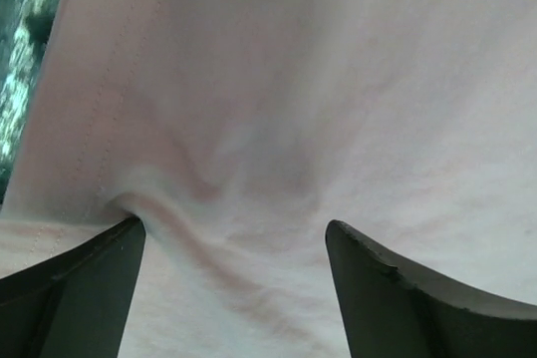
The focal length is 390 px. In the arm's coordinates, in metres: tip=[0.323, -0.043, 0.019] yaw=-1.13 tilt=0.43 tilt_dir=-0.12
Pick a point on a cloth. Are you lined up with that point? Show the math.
Cloth: at (243, 93)
Spot straight below the gripper: (227, 218)
Offset right in the image: about 0.006 m
Offset up in the image: about 0.052 m
Image right, in the arm's axes = (cos(yaw), sin(yaw)) = (cos(-1.13), sin(-1.13)) = (0.427, -0.904)
Image up, in the arm's axes = (-sin(yaw), cos(yaw)) = (0.904, 0.427)
Move = offset right * image right + offset up * image up = 0.006 * (0.427, -0.904) + 0.052 * (0.904, 0.427) = (0.050, 0.017) m
Target = tip + move = (0.323, -0.043) + (0.050, 0.017) = (0.373, -0.026) m
Length of the move = sqrt(0.050^2 + 0.017^2) = 0.053 m
Lined up (within 0.02 m)? 0.053 >= 0.02, so no
